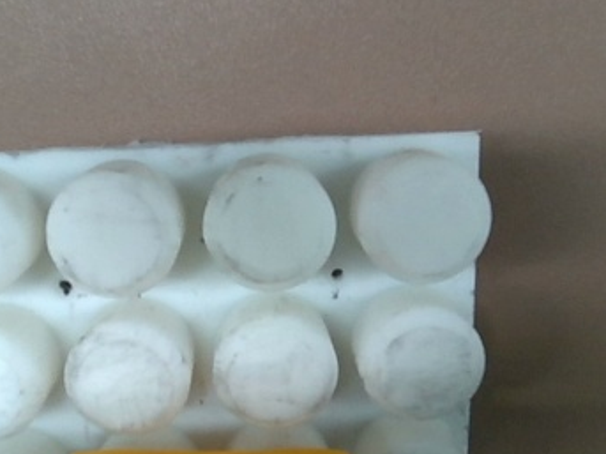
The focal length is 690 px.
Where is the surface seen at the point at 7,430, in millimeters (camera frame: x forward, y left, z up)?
(137, 62, -43)

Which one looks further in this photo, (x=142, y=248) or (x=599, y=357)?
(x=599, y=357)

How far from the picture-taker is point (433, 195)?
133 mm

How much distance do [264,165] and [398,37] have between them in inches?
1.82

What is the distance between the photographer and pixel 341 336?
150mm

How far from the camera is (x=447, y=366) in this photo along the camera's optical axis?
5.63 inches

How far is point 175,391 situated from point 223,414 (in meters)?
0.017

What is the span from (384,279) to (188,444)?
57 mm

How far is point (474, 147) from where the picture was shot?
0.152m

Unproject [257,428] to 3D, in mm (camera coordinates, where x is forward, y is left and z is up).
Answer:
(148, 10, -44)

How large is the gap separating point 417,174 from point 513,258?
0.156ft

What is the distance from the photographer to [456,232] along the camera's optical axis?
0.134 metres

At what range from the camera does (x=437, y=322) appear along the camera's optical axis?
0.142 metres

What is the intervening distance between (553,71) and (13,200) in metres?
0.119

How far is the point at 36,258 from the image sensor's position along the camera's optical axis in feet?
0.457

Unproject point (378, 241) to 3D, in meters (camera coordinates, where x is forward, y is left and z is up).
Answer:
(0.133, -0.014, -0.003)

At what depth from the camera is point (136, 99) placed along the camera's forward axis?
0.150 metres

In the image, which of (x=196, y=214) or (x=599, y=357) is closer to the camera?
(x=196, y=214)

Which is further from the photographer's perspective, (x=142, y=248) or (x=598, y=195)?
(x=598, y=195)

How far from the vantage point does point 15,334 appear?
0.136m

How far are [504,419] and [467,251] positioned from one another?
0.208ft
